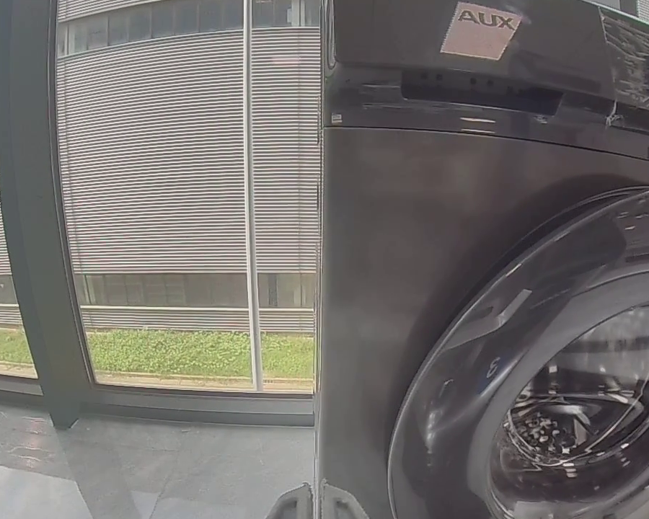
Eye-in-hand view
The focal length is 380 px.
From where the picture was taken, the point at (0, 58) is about 64.2 centimetres away.
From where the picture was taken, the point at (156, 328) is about 97.9 centimetres away.
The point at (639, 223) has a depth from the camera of 23.3 centimetres.
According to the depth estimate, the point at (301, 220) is 92.0 centimetres from the camera.
